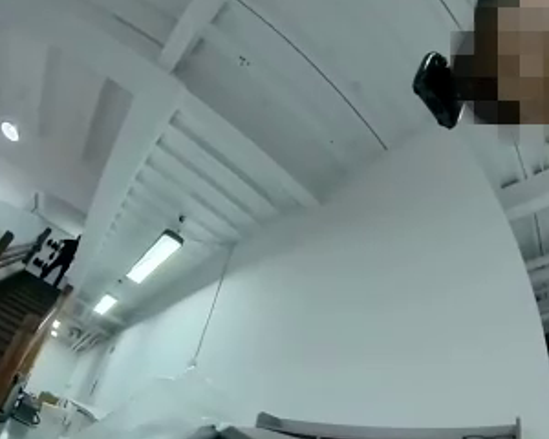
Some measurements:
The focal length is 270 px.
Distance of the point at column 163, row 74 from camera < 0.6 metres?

no

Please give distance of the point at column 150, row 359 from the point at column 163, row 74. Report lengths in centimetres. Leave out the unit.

257.3

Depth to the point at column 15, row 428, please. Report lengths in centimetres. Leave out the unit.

177.5

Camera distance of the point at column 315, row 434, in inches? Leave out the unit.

28.4

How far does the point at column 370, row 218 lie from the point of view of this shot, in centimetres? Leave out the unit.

145.3

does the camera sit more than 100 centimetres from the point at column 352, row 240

yes

